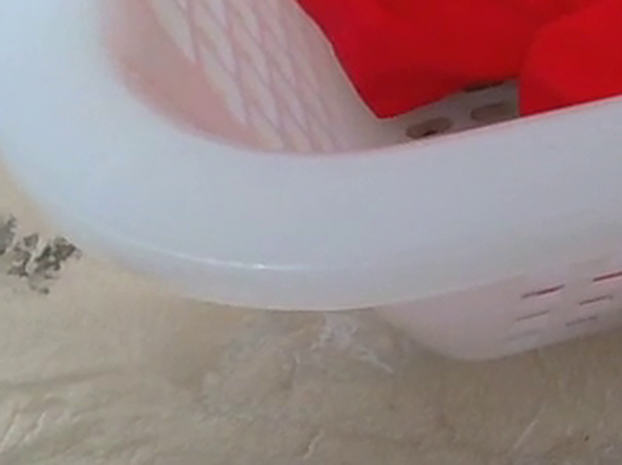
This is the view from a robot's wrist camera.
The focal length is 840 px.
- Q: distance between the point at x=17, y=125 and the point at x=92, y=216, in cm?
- about 1.2 cm
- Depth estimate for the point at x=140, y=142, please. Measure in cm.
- about 8.2 cm
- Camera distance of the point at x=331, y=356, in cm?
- about 17.4 cm
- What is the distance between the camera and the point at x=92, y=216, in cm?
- about 7.8 cm
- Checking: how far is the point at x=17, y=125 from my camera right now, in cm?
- about 8.1 cm
